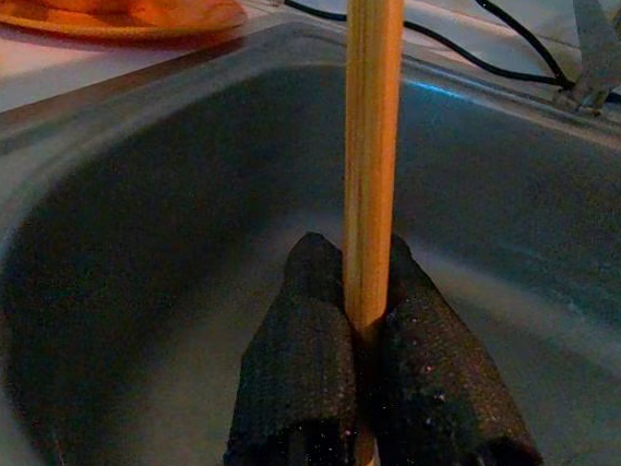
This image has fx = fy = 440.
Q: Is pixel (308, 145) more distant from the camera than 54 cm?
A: nope
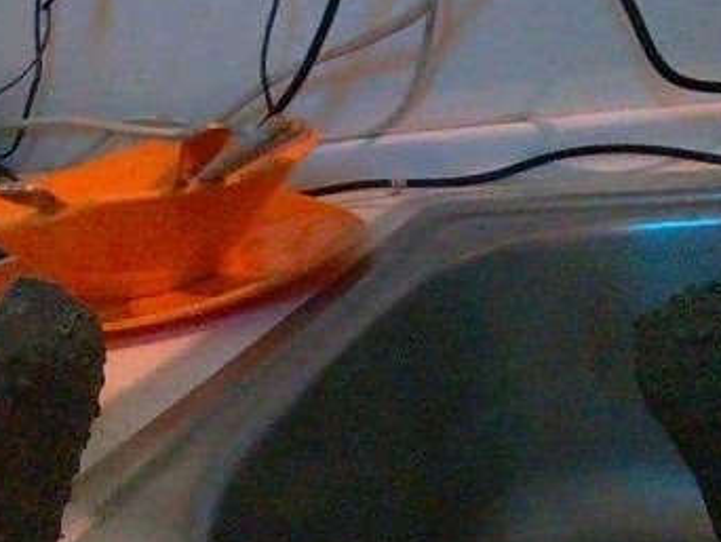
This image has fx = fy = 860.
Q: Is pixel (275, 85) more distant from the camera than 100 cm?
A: nope
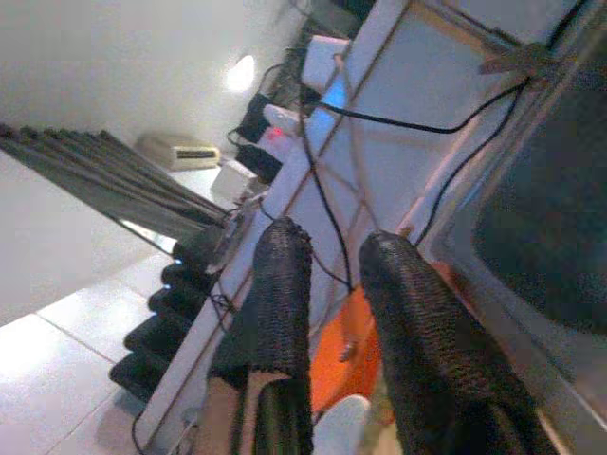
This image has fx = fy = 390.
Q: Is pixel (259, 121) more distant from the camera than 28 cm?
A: yep
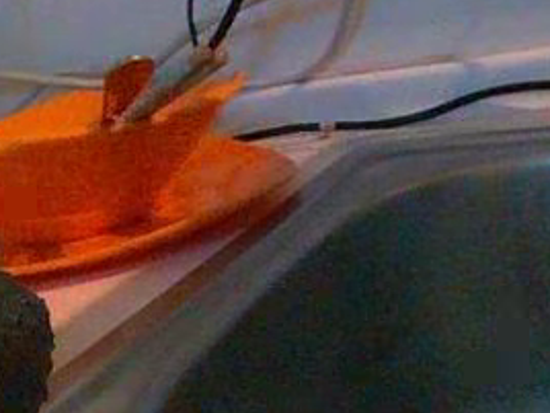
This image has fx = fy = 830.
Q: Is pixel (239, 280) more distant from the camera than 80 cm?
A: nope
